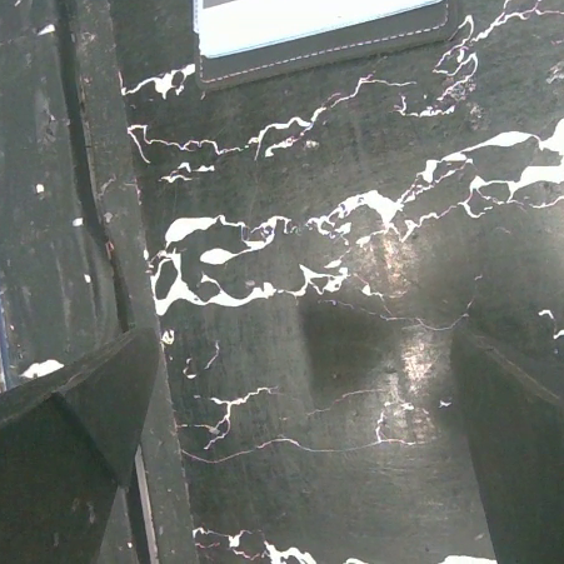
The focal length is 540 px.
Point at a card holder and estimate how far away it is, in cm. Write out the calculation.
Position in the image: (288, 33)
Opposite edges: (195, 27), (459, 20)
Apparent span = √((459 − 195)² + (27 − 20)²) = 264 px
Actual span ≈ 10.0 cm
Depth = focal length × actual span ÷ apparent span = 540 × 10.0 ÷ 264 = 20.5 cm
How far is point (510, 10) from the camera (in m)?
0.179
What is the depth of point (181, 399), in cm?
23.4
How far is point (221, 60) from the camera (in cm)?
21.5
